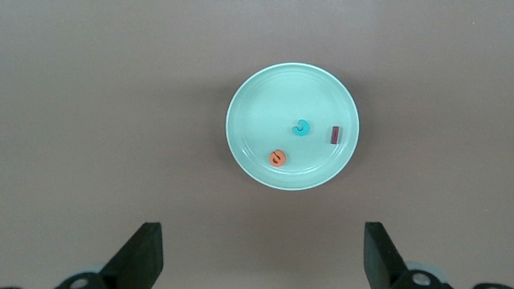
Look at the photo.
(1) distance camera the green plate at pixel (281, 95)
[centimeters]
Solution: 52.0 centimeters
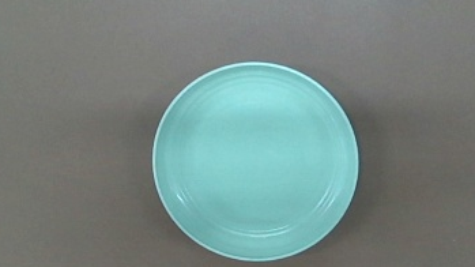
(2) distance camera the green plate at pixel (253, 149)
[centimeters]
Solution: 52.3 centimeters
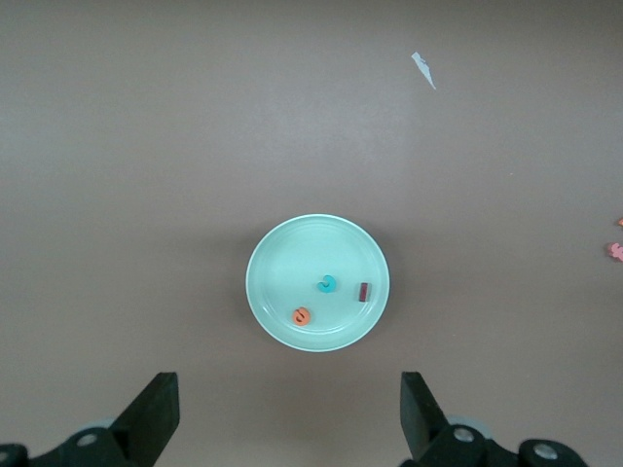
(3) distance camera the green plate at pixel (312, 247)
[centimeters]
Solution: 53.3 centimeters
